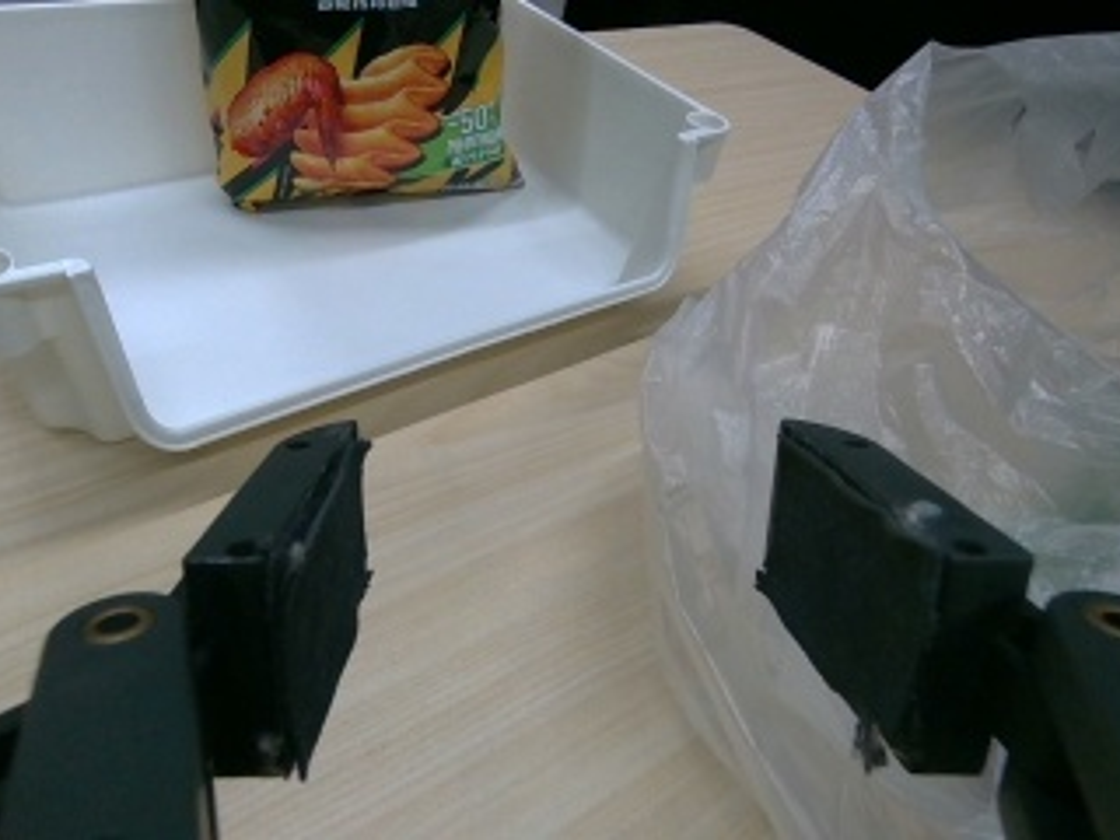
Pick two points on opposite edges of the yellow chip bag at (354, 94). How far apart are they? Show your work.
Physical span ≈ 13.1 cm
Edges: (212, 106), (501, 83)
Span in pixels = √((501 − 212)² + (106 − 83)²) = 290 px
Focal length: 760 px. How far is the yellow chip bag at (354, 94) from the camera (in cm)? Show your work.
Distance = focal length × physical span ÷ span in pixels = 760 × 13.1 ÷ 290 = 34.3 cm
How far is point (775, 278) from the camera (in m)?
0.177
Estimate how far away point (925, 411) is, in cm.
16.4
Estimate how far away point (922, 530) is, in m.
0.070
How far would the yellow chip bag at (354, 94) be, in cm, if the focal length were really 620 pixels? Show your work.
Distance = focal length × physical span ÷ span in pixels = 620 × 13.1 ÷ 290 = 28.0 cm
